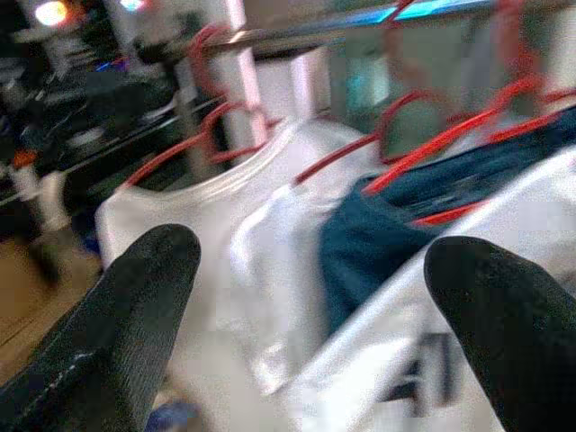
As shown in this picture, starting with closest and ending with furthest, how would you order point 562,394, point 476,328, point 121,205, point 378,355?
point 562,394
point 476,328
point 378,355
point 121,205

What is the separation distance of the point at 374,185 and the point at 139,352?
0.654ft

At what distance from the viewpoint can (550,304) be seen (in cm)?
6.7

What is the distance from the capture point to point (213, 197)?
406mm

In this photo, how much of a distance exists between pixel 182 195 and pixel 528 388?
371 millimetres

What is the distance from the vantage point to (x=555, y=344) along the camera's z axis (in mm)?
62

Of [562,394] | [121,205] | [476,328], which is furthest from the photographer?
[121,205]

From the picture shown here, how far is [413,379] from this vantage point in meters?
0.232

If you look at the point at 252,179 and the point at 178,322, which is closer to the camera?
the point at 178,322

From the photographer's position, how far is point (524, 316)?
68mm

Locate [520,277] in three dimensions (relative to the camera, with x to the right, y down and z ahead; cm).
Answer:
(4.7, 1.4, 7.3)

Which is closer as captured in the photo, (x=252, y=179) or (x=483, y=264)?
(x=483, y=264)

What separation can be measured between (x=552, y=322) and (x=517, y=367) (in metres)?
0.013

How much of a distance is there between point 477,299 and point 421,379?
181 millimetres

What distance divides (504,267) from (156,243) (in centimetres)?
7.7

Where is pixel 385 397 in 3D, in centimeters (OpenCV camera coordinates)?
(6.1, 11.6, 22.5)

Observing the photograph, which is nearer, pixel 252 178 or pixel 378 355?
pixel 378 355

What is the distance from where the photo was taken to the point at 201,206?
0.402m

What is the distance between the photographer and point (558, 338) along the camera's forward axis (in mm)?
62

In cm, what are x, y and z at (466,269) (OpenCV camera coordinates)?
(4.3, 1.4, 8.6)

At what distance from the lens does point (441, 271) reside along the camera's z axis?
0.099 metres

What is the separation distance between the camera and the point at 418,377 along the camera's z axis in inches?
9.14
